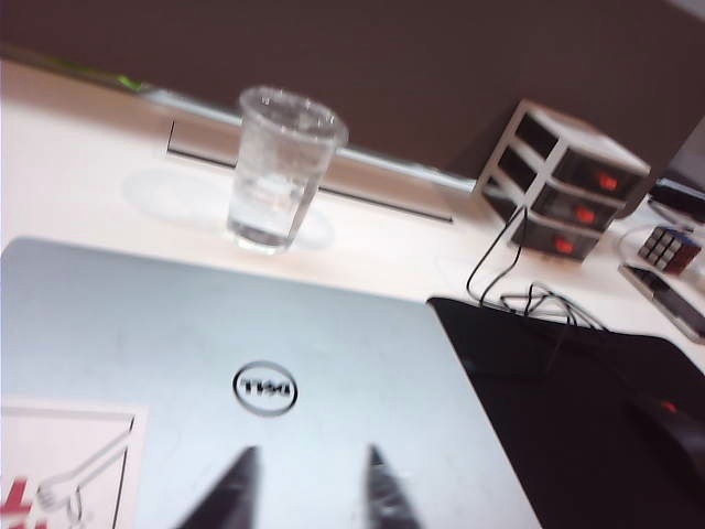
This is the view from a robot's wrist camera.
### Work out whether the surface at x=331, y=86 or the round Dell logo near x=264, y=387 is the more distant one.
surface at x=331, y=86

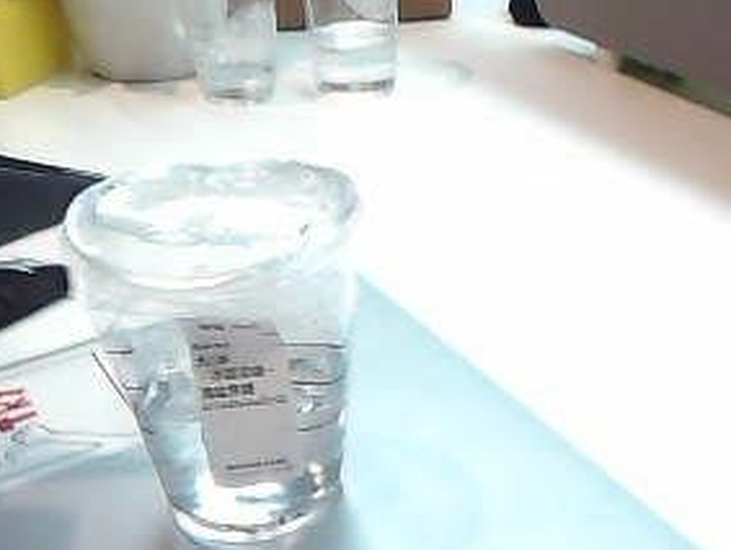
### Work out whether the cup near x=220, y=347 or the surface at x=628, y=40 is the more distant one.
surface at x=628, y=40

